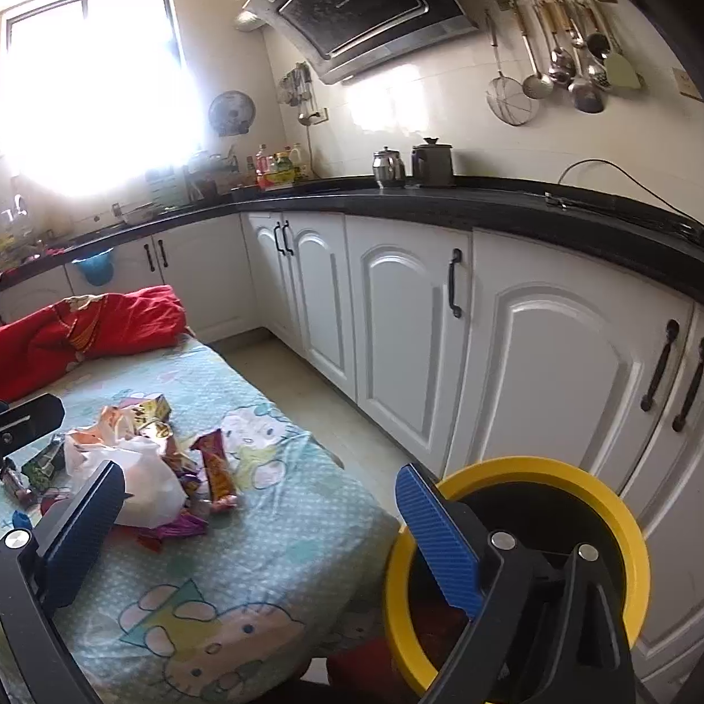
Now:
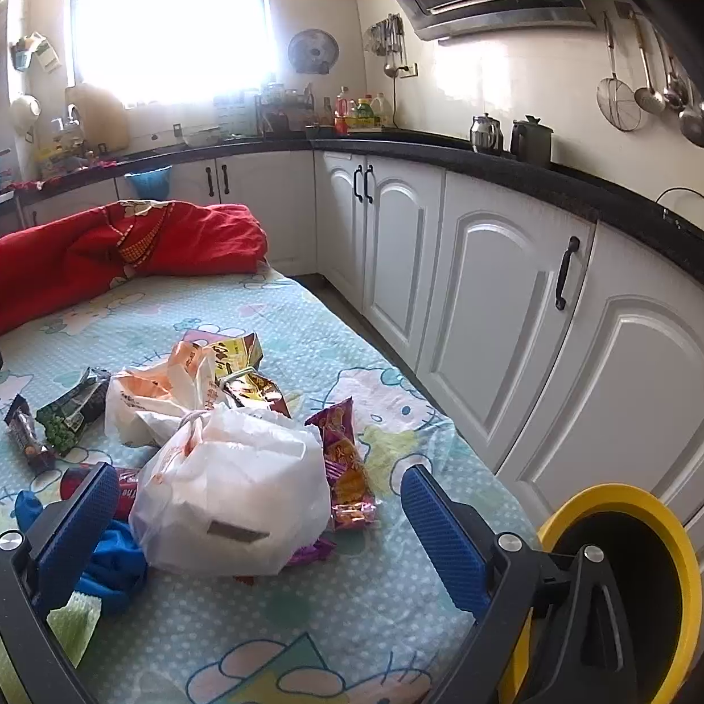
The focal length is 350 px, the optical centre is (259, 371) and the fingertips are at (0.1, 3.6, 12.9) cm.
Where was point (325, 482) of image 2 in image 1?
[167, 471]
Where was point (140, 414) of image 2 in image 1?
[85, 454]
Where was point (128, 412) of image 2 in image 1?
[79, 455]
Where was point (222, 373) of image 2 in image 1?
[139, 424]
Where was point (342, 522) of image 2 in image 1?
[213, 508]
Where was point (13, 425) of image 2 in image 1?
[5, 479]
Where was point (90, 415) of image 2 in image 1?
[58, 465]
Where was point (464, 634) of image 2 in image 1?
[308, 580]
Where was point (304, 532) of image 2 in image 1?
[161, 502]
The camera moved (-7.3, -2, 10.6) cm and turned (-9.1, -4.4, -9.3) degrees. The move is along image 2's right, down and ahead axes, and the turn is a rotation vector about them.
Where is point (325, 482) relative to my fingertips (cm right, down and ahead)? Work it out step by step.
Same point in image 1: (167, 471)
Lens distortion: too large to triangulate
Depth ≈ 12.0 cm
Right of the camera ≈ 2.3 cm
Down from the camera ≈ 4.0 cm
Offset = (right, down, depth) - fingertips = (2.3, 4.0, 12.0) - (0.1, 3.6, 12.9) = (2.2, 0.4, -0.9) cm
If I closed now, would that point be between the fingertips? maybe
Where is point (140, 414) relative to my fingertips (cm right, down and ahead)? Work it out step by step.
Same point in image 1: (85, 454)
Lens distortion: too large to triangulate
Depth ≈ 18.7 cm
Right of the camera ≈ -6.7 cm
Down from the camera ≈ 2.4 cm
Offset = (right, down, depth) - fingertips = (-6.7, 2.4, 18.7) - (0.1, 3.6, 12.9) = (-6.8, -1.2, 5.8) cm
If I closed now, would that point be between the fingertips? no
